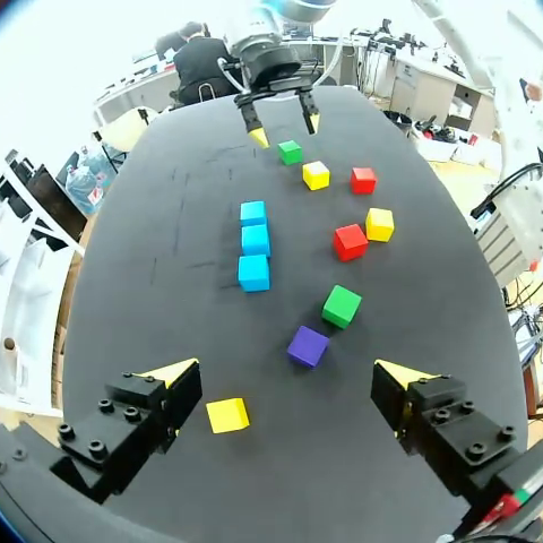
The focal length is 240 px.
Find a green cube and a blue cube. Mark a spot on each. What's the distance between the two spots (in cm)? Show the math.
Green cube: pixel (341, 304), depth ≈ 23.1 cm
Blue cube: pixel (253, 272), depth ≈ 25.3 cm
Difference in the image plane ≈ 9.5 cm
Depth difference = 25.3 - 23.1 = 2.2 cm
Straight-line distance = √(difference in the image plane² + depth difference²) = √(9.5² + 2.2²) = 9.8 cm
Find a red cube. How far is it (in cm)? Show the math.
Location: (348, 242)
Edges: (345, 226), (355, 257)
Size in pixels = √((355 - 345)² + (257 - 226)²) = 33 px
Real size ≈ 3.9 cm
Distance from the camera = focal length · real size / size in pixels = 240 · 3.9 / 33 = 28.4 cm
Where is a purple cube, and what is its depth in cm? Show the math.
Location: (309, 345)
Edges: (299, 362), (315, 332)
Size in pixels = √((315 - 299)² + (362 - 332)²) = 34 px
Real size ≈ 3.2 cm
Distance from the camera = focal length · real size / size in pixels = 240 · 3.2 / 34 = 22.6 cm
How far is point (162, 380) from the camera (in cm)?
7.0
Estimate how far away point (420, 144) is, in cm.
141.3
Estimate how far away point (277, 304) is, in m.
0.266
